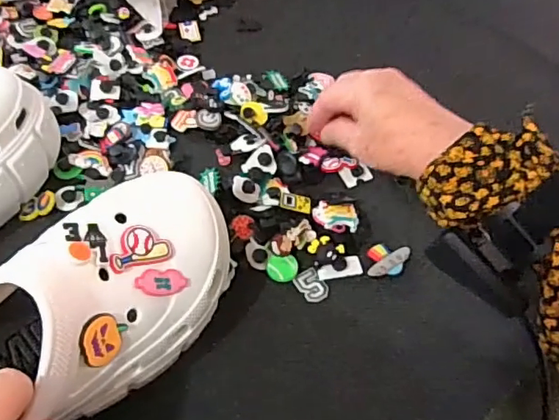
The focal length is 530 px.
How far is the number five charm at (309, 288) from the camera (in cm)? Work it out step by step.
Endpoints: (301, 272), (323, 301)
True size ≈ 2.7 cm
Apparent size = sqrt((323 - 301)^2 + (301 - 272)^2) = 36 px
Depth = focal length * true size / apparent size = 530 * 2.7 / 36 = 39.8 cm
